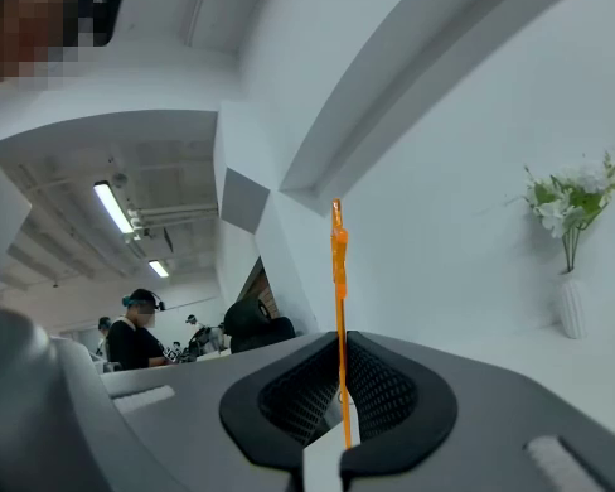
For this image, determine the depth of the spot at pixel x=410, y=202. In millimetres, please.
about 448 mm
Would you say the spot at pixel x=366, y=81 or the spot at pixel x=361, y=259 is farther from the camera?
the spot at pixel x=361, y=259
Depth of the spot at pixel x=291, y=160 from the viewer in millimetres?
about 625 mm
